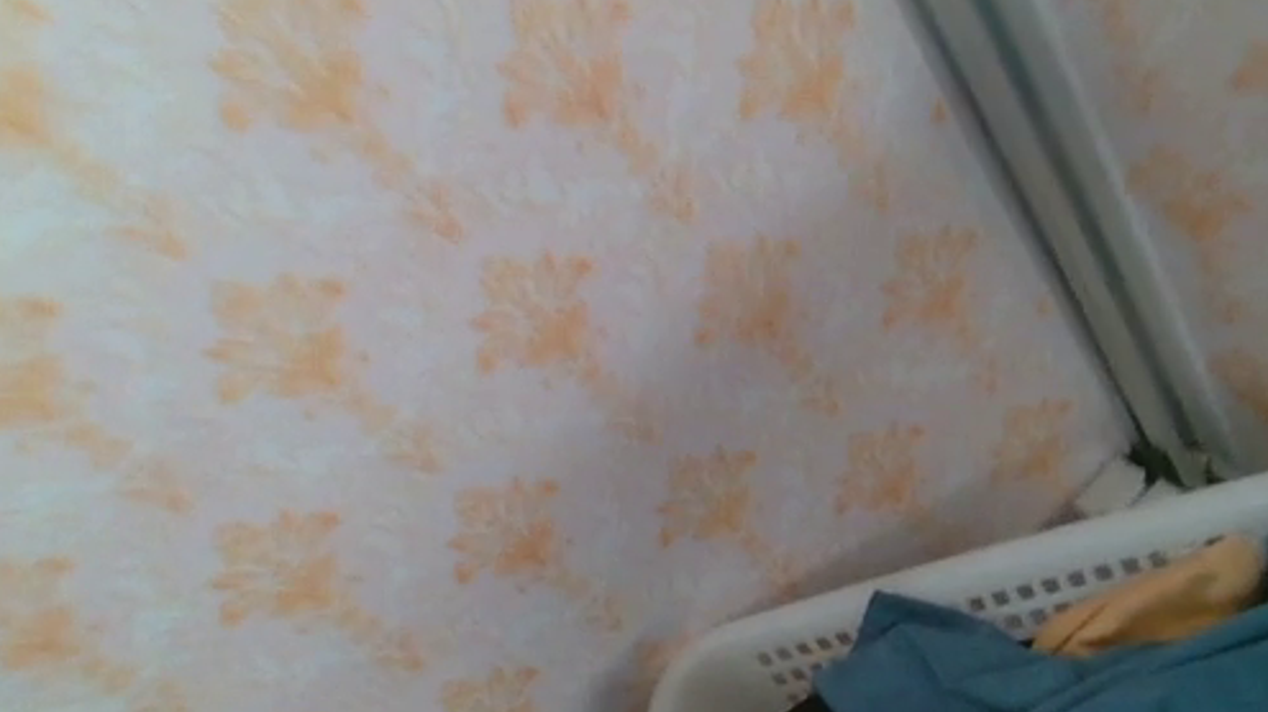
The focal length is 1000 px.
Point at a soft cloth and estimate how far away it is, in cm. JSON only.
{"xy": [1187, 595], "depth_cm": 36.6}
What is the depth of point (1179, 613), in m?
0.37
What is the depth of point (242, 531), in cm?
38.0
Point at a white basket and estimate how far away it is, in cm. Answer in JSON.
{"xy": [754, 664], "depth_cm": 47.3}
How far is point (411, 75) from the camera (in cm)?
34.2
